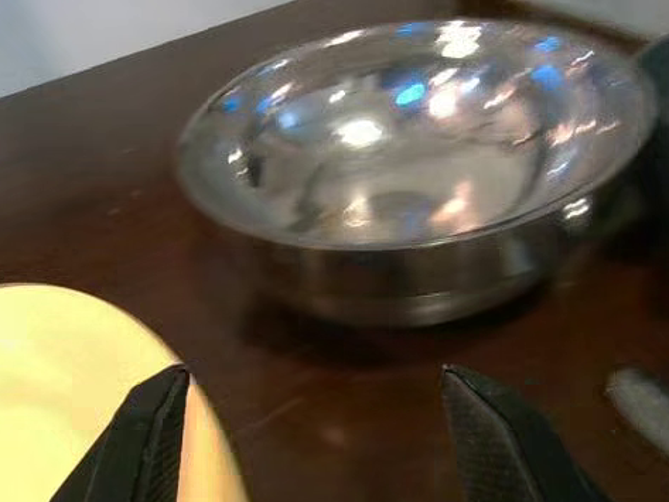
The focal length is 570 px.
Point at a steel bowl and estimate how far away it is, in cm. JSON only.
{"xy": [423, 147], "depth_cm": 23.1}
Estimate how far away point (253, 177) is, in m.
0.233
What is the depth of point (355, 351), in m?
0.208
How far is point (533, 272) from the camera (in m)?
0.174
